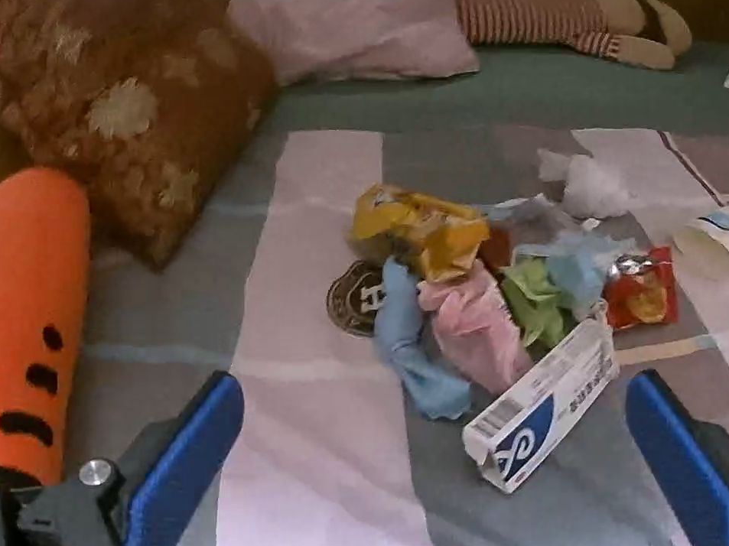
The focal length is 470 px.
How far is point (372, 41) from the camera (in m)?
0.774
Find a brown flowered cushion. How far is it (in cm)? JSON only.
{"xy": [99, 88], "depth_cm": 36.1}
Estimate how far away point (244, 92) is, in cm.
54.9
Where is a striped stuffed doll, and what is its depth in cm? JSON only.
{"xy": [566, 23], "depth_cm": 100.0}
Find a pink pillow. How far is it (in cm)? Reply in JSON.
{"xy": [352, 8], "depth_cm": 78.7}
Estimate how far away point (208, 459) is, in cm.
8.5
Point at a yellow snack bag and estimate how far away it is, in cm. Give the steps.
Location: (417, 229)
Edge pixels: (353, 217), (479, 252)
Size in the image = sqrt((479 - 353)^2 + (252 - 217)^2) = 131 px
True size ≈ 10.4 cm
Distance from the camera = focal length * true size / size in the image = 470 * 10.4 / 131 = 37.3 cm
